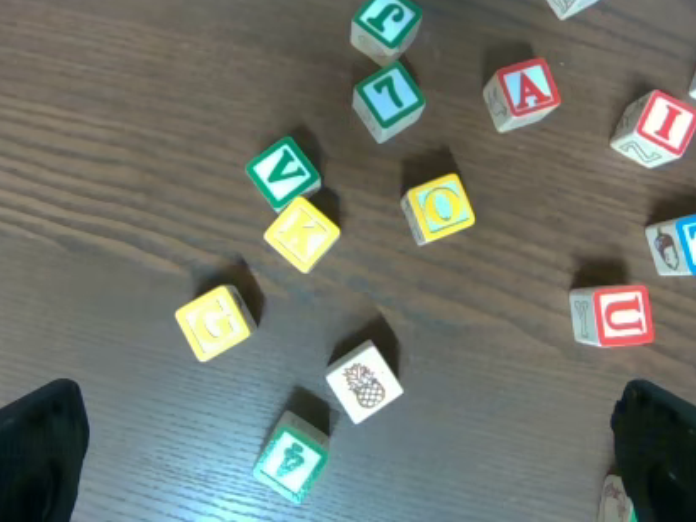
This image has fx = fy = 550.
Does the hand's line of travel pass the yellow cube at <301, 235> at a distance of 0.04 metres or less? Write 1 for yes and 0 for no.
0
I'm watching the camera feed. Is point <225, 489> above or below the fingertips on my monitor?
In the picture, point <225, 489> is below the fingertips.
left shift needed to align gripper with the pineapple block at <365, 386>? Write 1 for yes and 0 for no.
0
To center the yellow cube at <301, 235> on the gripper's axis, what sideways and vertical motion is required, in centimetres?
You'd move 2.3 centimetres left and 6.4 centimetres down.
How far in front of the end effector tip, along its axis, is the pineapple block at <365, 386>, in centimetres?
Approx. 14.5 centimetres.
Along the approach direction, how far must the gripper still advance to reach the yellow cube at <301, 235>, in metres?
It's 0.186 metres.
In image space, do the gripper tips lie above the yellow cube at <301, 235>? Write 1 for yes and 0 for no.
0.
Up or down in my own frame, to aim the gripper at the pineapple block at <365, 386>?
Move down.
